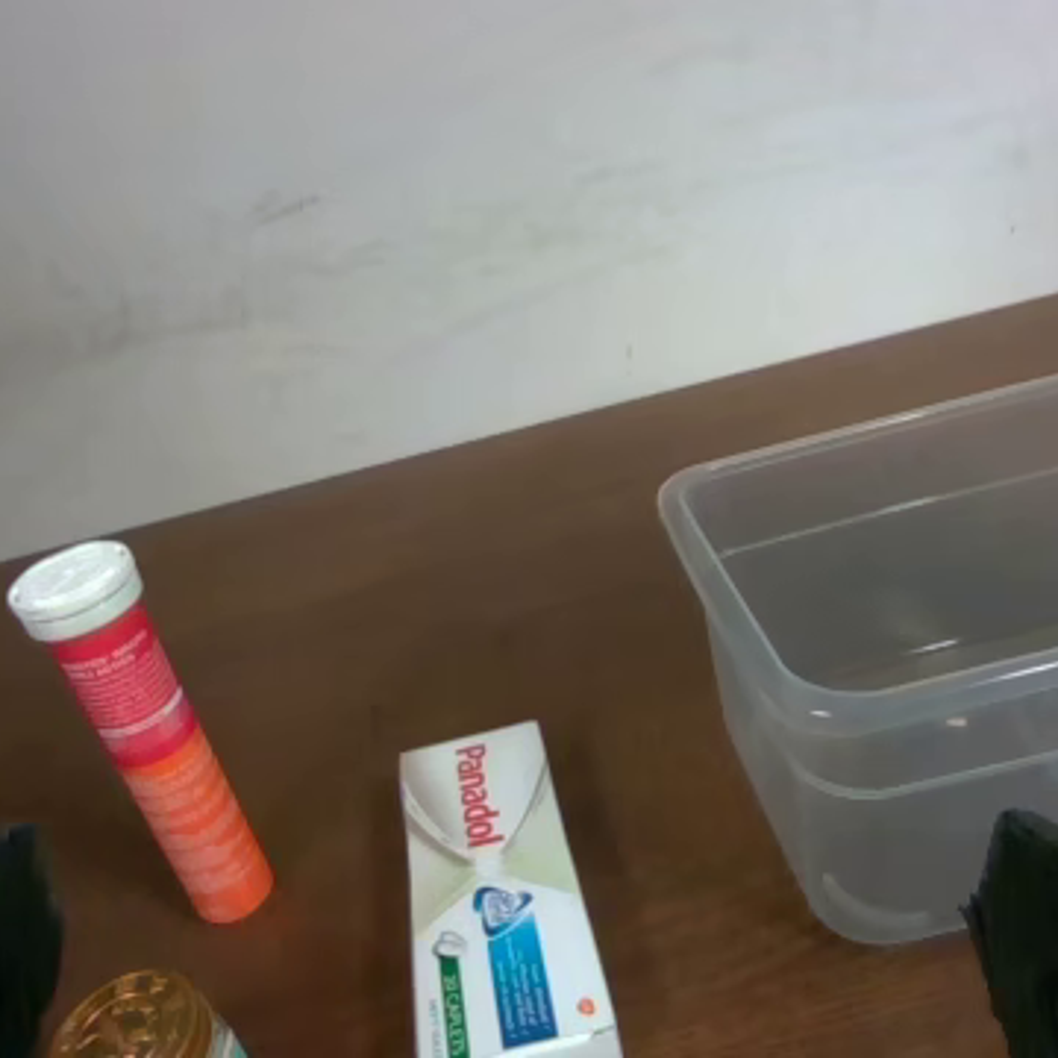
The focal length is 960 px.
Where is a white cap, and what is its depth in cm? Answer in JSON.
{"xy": [74, 589], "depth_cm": 25.2}
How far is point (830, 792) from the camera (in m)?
0.230
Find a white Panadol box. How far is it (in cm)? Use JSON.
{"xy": [506, 959], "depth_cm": 25.6}
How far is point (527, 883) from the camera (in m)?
0.277
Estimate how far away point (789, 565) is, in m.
0.333
